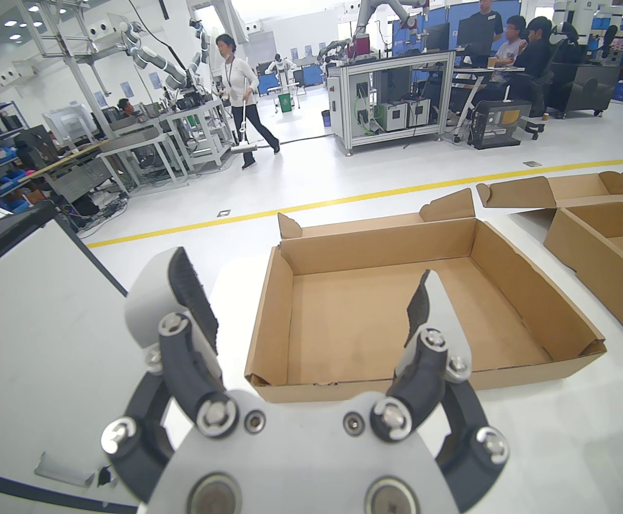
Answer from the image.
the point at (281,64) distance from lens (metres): 5.169
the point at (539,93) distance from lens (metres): 2.093
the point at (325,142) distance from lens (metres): 3.350
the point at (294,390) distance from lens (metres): 0.213
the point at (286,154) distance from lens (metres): 3.285
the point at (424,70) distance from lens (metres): 2.696
